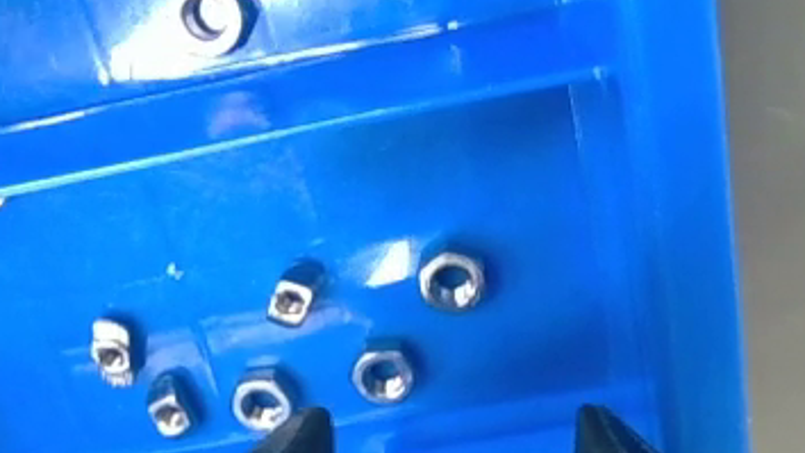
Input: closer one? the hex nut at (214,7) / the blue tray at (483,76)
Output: The closer one is the blue tray.
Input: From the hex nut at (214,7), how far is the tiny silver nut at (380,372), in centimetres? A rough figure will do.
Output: The distance is about 8 cm.
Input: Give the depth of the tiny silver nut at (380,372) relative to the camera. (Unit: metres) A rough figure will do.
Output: Somewhere near 0.19 m.
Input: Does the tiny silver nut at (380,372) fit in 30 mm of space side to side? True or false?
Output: true
